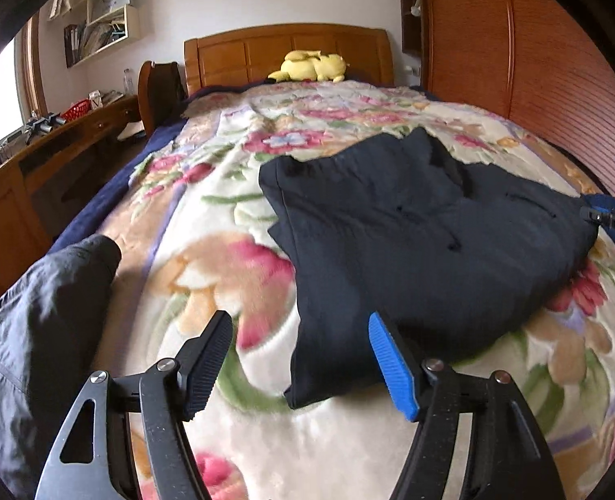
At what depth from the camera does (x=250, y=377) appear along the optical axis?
0.16 m

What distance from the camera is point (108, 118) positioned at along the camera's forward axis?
0.93m

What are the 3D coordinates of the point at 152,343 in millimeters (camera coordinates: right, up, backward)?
(-132, -80, -174)

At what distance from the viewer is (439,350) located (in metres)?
0.13

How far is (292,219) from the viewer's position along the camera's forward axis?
0.740 ft

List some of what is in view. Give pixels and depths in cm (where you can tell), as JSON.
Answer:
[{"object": "floral plush blanket", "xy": [233, 207], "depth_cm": 32.1}, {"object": "black padded jacket", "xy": [408, 240]}]

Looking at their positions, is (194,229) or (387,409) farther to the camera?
(194,229)

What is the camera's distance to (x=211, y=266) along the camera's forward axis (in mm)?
240

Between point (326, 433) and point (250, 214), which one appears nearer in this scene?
point (326, 433)

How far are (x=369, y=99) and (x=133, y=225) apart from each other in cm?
109.2

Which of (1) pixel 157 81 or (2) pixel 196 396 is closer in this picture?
(2) pixel 196 396

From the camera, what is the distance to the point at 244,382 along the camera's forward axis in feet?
0.50

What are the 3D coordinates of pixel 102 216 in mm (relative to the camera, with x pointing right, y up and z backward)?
(-366, 61, -336)

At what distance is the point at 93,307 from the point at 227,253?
157mm

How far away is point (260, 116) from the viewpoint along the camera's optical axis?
736mm

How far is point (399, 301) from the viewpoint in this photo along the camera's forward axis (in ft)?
0.47

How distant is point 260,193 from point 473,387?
1.098 feet

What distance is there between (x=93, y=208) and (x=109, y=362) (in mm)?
357
